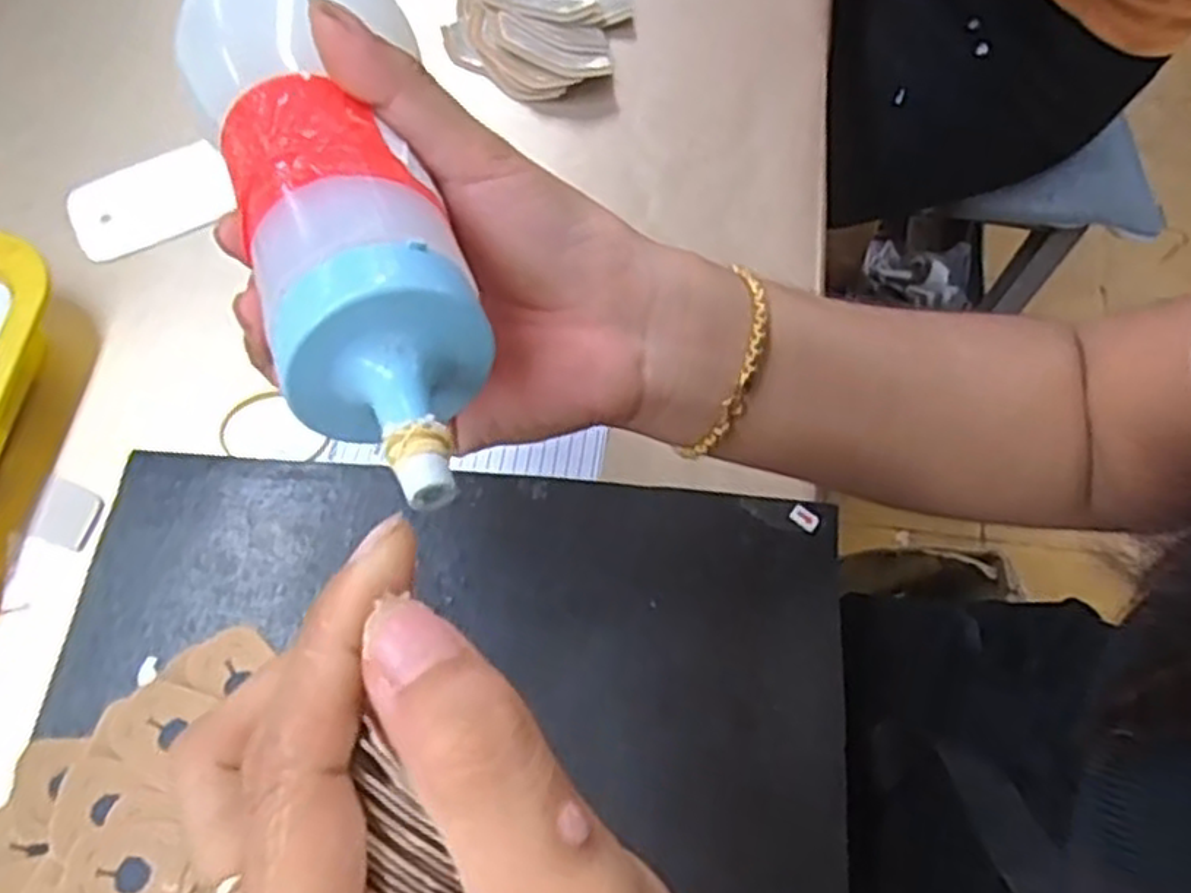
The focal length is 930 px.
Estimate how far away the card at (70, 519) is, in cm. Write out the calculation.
Endpoints: (79, 484), (55, 546)
Physical size ≈ 2.9 cm
Size in the image = sqrt((79 - 55)^2 + (546 - 484)^2) = 66 px
Depth = focal length * physical size / size in the image = 930 * 2.9 / 66 = 40.9 cm
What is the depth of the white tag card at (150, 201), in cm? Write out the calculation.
Endpoints: (73, 232), (227, 174)
Physical size ≈ 8.5 cm
Size in the image = sqrt((227 - 73)^2 + (232 - 174)^2) = 165 px
Depth = focal length * physical size / size in the image = 930 * 8.5 / 165 = 47.9 cm
